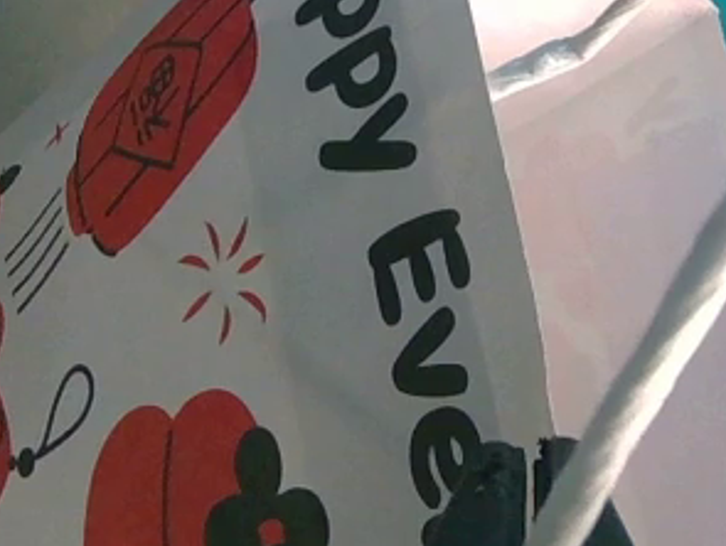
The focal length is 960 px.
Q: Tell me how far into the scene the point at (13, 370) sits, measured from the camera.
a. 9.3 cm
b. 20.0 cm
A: b. 20.0 cm
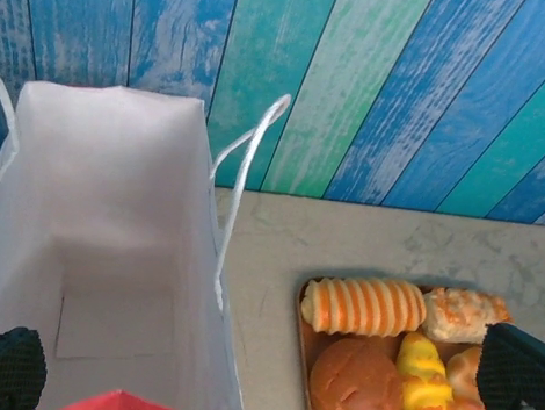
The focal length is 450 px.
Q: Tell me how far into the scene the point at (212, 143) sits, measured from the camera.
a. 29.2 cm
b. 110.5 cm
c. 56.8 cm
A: c. 56.8 cm
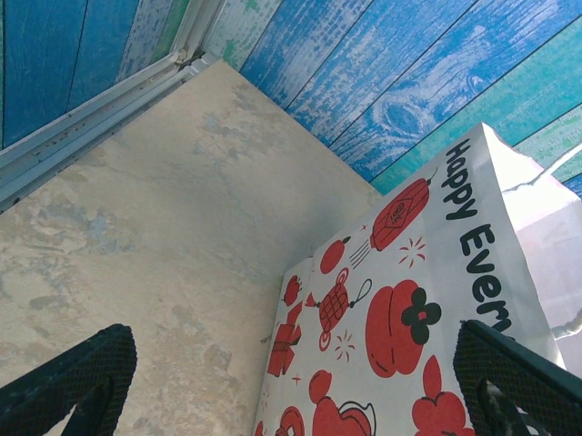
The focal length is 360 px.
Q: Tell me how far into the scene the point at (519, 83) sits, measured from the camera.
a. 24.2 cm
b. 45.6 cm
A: b. 45.6 cm
